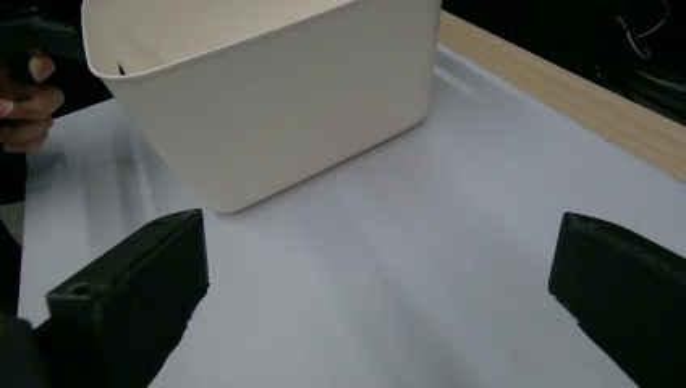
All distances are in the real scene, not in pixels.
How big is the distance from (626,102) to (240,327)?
1.479 ft

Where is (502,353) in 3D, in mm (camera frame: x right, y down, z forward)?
(98, 98, 215)

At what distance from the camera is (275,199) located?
0.321 metres

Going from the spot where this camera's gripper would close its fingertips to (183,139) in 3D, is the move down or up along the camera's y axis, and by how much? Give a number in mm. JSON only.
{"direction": "up", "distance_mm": 43}

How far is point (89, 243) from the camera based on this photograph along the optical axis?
0.315m

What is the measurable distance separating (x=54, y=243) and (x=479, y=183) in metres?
0.388

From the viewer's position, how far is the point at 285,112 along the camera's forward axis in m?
0.257

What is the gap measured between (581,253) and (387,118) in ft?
0.847

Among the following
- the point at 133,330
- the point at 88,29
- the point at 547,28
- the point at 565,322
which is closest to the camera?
the point at 133,330

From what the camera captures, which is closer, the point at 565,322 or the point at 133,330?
the point at 133,330

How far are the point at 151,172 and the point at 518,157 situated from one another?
36.2 centimetres

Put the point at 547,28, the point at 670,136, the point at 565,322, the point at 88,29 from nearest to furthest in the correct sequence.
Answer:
the point at 565,322 < the point at 88,29 < the point at 670,136 < the point at 547,28

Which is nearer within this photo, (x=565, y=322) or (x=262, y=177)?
(x=565, y=322)

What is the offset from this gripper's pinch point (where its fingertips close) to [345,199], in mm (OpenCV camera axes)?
(-6, -1, 198)

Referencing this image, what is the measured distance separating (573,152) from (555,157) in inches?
0.68

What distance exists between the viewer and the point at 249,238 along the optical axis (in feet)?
0.975

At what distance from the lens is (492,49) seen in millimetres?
483

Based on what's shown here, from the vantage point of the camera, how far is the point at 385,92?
0.297 m

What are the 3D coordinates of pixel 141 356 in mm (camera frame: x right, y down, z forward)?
(-36, 30, 63)

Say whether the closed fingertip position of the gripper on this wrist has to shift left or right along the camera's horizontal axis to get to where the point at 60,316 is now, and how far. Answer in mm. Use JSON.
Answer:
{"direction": "left", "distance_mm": 52}

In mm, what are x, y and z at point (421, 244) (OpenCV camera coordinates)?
(61, 40, 273)

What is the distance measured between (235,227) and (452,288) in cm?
18.4

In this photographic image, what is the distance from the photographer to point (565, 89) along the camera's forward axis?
1.344ft

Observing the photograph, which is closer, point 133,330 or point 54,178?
point 133,330

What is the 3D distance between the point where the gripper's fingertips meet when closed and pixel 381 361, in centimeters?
15.0

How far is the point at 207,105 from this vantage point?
0.737 ft

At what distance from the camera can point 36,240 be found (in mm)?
325
